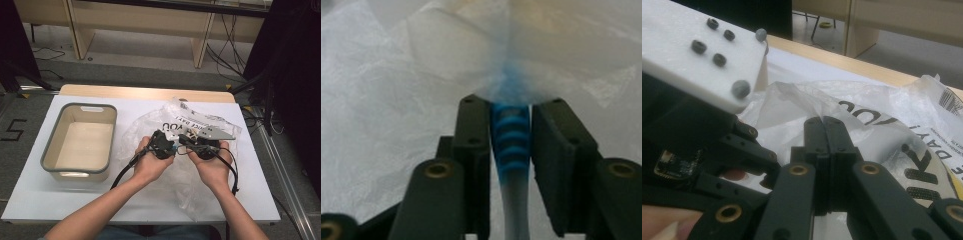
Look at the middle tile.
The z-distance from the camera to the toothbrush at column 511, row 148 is 9 centimetres.
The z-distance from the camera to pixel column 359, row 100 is 19 centimetres.
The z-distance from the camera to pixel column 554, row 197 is 8 centimetres.
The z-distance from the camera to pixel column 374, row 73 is 19 centimetres.
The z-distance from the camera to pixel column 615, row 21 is 20 centimetres.
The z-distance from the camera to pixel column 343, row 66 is 19 centimetres.
